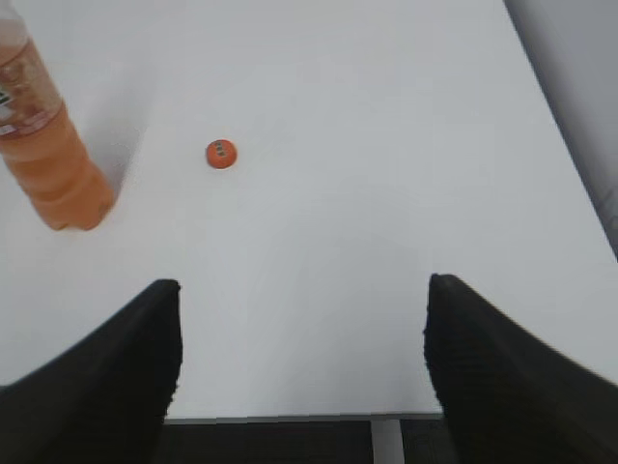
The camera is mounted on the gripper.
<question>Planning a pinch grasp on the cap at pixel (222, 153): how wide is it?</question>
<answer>About 30 millimeters.</answer>
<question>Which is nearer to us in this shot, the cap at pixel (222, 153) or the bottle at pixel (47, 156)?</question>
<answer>The bottle.</answer>
